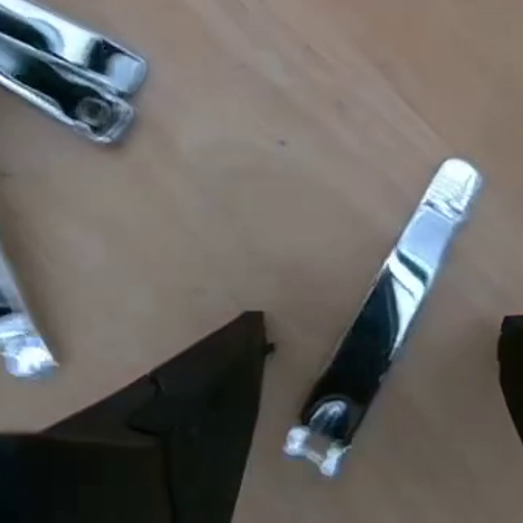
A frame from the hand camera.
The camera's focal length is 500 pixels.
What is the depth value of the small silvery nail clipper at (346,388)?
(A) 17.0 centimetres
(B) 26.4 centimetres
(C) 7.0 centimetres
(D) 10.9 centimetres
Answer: D
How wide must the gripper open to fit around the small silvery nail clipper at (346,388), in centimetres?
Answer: 1.1 centimetres
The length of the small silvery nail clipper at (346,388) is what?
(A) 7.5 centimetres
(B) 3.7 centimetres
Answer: A
